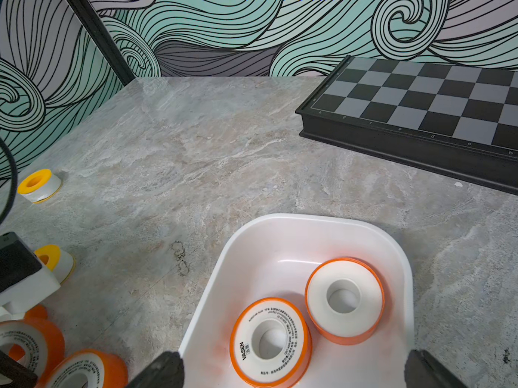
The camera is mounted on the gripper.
In reality, the orange-rimmed spool near (270, 342) is 2.8 in wide.
The orange-rimmed spool near (270, 342) is at a depth of 9.1 in.
